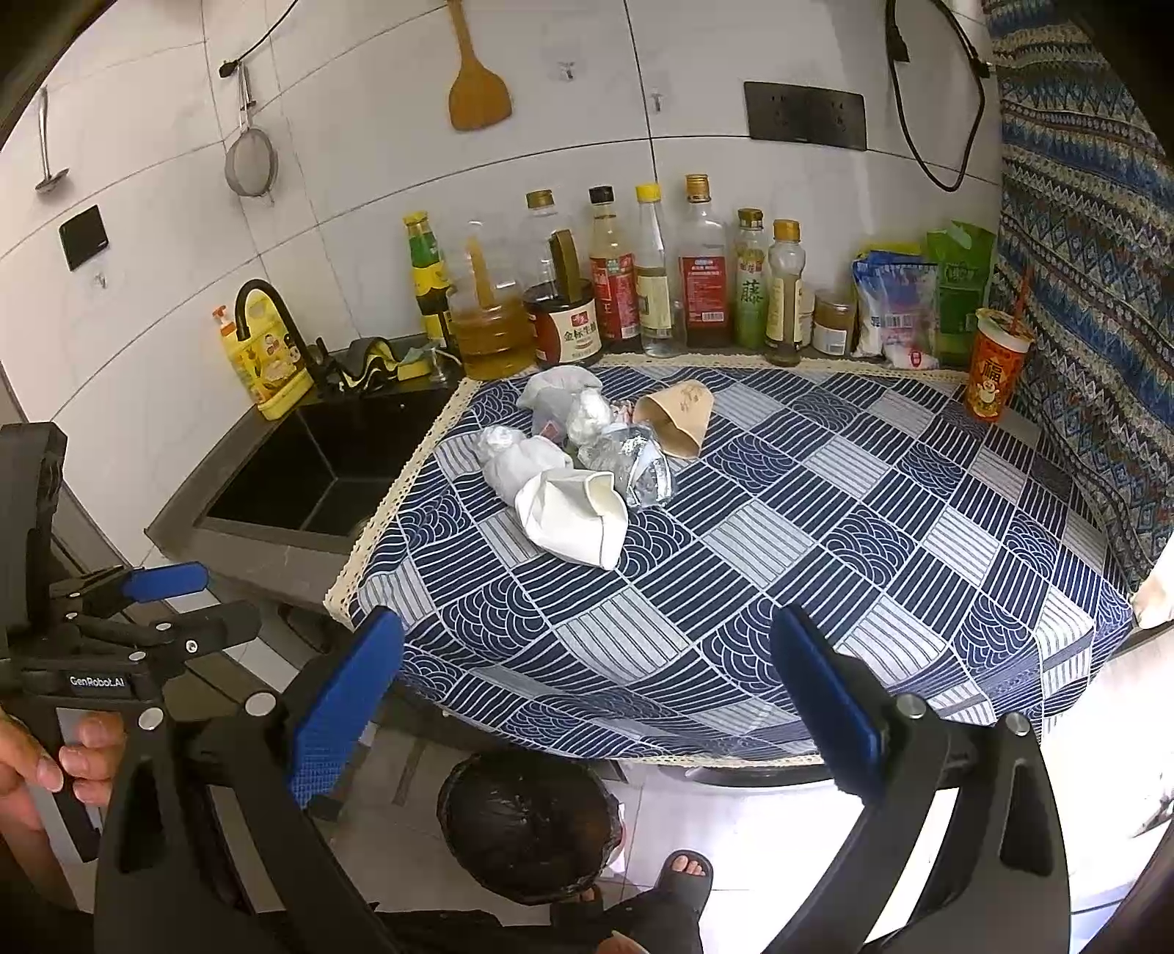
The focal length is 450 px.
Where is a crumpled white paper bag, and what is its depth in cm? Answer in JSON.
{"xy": [577, 514], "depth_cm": 36.5}
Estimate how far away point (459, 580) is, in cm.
38.8
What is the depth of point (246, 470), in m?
0.649
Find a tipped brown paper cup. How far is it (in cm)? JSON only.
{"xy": [679, 419], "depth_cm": 44.0}
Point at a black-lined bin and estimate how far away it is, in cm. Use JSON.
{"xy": [525, 826], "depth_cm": 56.4}
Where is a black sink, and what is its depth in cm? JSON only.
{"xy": [323, 470], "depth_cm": 83.8}
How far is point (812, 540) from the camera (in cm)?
35.5
